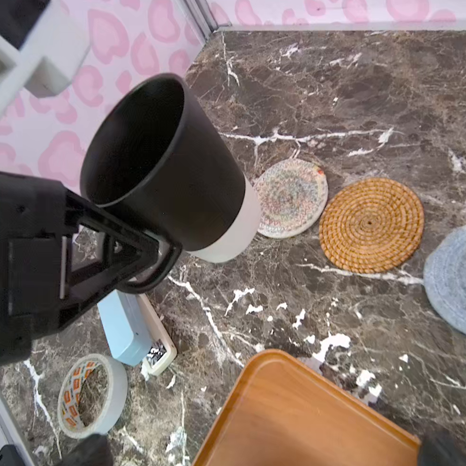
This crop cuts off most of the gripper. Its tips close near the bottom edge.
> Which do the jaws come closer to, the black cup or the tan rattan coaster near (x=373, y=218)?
The black cup.
